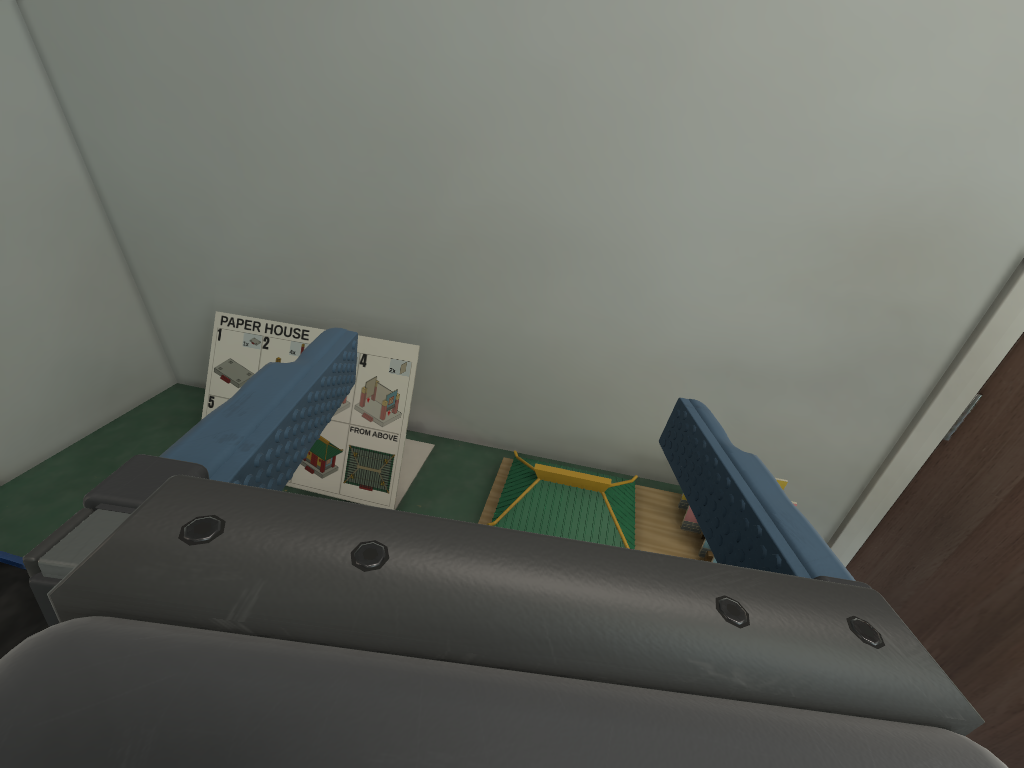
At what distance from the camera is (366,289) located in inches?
33.08

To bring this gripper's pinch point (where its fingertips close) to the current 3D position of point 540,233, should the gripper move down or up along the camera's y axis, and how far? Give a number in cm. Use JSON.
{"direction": "up", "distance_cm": 24.7}

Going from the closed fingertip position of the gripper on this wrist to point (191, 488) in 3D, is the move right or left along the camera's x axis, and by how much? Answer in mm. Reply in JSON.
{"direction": "left", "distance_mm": 46}

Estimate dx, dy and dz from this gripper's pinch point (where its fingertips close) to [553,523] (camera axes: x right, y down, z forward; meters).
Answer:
(0.067, 0.231, 0.575)

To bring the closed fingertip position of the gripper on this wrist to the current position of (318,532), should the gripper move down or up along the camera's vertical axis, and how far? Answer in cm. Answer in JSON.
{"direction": "down", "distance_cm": 1.8}

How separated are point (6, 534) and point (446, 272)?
0.833 meters

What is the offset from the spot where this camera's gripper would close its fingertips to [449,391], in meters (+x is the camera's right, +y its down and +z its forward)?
(-0.134, 0.014, 0.768)

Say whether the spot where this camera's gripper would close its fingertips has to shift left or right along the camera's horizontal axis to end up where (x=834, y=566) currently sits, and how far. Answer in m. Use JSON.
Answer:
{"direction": "right", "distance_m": 0.066}

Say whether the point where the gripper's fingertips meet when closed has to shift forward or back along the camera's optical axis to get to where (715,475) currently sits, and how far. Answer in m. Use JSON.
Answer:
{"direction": "back", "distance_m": 0.031}

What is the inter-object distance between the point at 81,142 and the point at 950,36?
134.8cm

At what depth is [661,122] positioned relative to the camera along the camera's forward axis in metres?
0.594

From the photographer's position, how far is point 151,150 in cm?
79.7

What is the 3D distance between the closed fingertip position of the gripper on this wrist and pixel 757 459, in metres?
0.076

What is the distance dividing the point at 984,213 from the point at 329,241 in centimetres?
97.9

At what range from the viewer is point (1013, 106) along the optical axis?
50.7 cm

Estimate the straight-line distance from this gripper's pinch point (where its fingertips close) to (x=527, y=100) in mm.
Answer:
616

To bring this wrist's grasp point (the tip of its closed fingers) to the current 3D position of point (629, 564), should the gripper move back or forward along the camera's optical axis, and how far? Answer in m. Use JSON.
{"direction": "back", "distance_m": 0.088}

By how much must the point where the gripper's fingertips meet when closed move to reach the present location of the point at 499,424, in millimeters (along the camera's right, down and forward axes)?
(-29, 85, 782)

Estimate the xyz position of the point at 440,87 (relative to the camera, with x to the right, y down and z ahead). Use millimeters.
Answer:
(-104, -432, 635)

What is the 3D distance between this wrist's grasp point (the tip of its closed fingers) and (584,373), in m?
0.683
